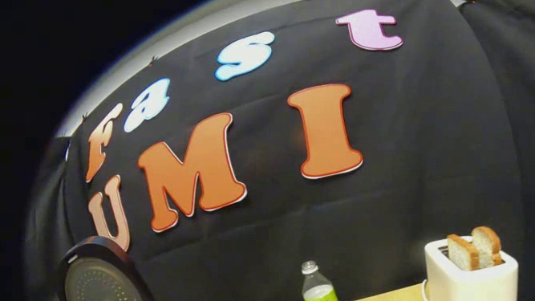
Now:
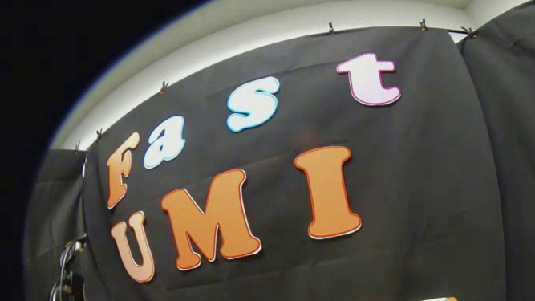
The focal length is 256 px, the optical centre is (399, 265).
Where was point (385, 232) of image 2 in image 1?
[390, 170]
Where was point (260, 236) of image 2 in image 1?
[245, 180]
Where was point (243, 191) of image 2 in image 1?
[228, 134]
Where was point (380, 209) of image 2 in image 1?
[384, 146]
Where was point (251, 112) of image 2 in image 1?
[242, 62]
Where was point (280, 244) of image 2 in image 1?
[269, 189]
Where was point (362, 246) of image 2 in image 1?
[364, 185]
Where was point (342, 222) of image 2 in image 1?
[341, 159]
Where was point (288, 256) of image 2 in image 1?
[278, 201]
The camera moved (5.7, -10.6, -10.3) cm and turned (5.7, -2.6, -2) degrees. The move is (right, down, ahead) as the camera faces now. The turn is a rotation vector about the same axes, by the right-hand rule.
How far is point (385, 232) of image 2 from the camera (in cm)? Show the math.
Same point in image 1: (390, 170)
Lens distortion: too large to triangulate
Depth by eye: about 78.9 cm
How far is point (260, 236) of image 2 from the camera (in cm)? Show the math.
Same point in image 1: (245, 180)
Lens distortion: too large to triangulate
Depth by eye: about 71.7 cm
